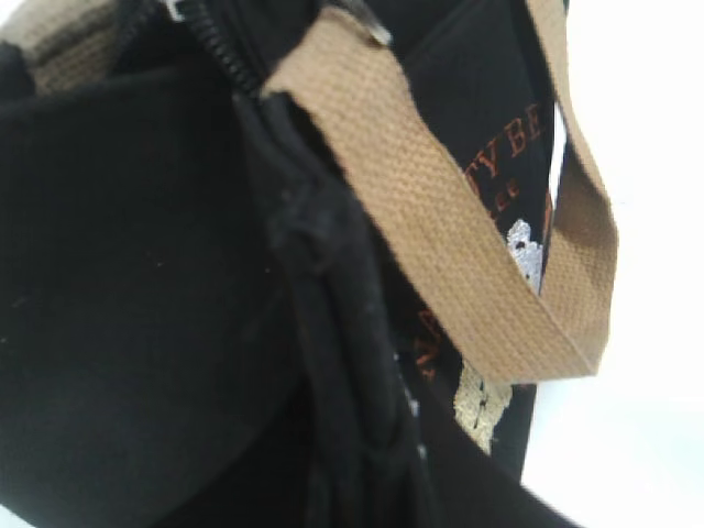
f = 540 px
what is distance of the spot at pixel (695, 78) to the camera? 31.9 cm
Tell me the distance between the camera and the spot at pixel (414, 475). 7.3 cm
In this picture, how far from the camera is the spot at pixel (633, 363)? 22.2 cm
